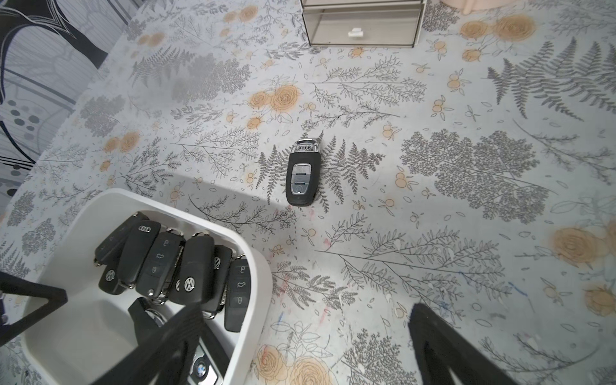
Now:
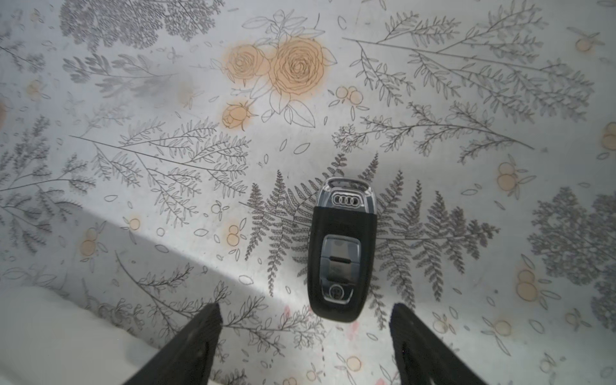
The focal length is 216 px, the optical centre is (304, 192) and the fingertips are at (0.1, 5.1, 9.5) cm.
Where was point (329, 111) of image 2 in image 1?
[299, 114]
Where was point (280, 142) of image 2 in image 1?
[275, 132]
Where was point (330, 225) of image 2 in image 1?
[296, 160]
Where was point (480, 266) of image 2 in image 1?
[376, 174]
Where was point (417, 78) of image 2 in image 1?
[342, 94]
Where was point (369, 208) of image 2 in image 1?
[315, 150]
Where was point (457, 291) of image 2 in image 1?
[365, 188]
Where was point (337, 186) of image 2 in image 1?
[301, 143]
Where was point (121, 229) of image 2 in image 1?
[192, 183]
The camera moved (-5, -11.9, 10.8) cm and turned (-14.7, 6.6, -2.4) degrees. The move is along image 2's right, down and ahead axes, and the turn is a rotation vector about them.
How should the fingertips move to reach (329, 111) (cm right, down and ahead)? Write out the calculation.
In image 1: (299, 114)
Lens distortion: small, but non-square pixels can throw off triangulation
Estimated depth ≈ 15.1 cm
Right of the camera ≈ 1.7 cm
Down from the camera ≈ -5.3 cm
Offset = (right, down, depth) - fingertips = (1.7, -5.3, 15.1) - (0.1, 5.1, 9.5) = (1.6, -10.4, 5.6) cm
Between the fingers? no
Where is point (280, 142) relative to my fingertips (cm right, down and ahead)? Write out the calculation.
In image 1: (275, 132)
Lens distortion: small
Without the rotation = (275, 132) rotated by (14.7, -6.6, 2.4) degrees = (248, 62)
Parallax in y = 62 - 142 = -80 px
Pixels from centre = 62 - 192 = -130 px
Depth = (focal length · move down - pixels from centre · move ahead) / parallax = (216 · (-11.9) - (-130) · 10.8) / (-80) = (-2570.4 - (-1404)) / (-80) = -1166.4 / (-80) = 14.6 cm
Right of the camera ≈ -1.6 cm
Down from the camera ≈ -3.1 cm
Offset = (right, down, depth) - fingertips = (-1.6, -3.1, 14.6) - (0.1, 5.1, 9.5) = (-1.7, -8.2, 5.1) cm
Between the fingers? no
